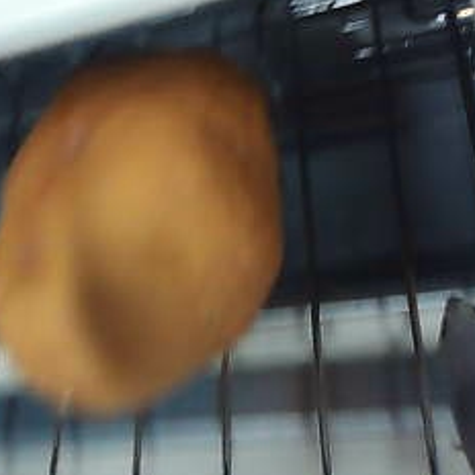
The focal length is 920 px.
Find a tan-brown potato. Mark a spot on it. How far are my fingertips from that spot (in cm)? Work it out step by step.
Where the fingertips would meet: at (122, 320), depth ≈ 13.4 cm
Tan-brown potato: at (136, 252), depth ≈ 18.6 cm
Ahead = object depth - fingertip depth = 18.6 - 13.4 = 5.2 cm
Right of the fingertips ≈ 0.3 cm
Down from the fingertips ≈ -0.4 cm
Distance = √(ahead² + right² + down²) = √(5.2² + 0.3² + (-0.4)²) = 5.2 cm
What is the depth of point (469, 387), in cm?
12.3
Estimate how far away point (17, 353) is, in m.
0.198
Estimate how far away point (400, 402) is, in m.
0.275
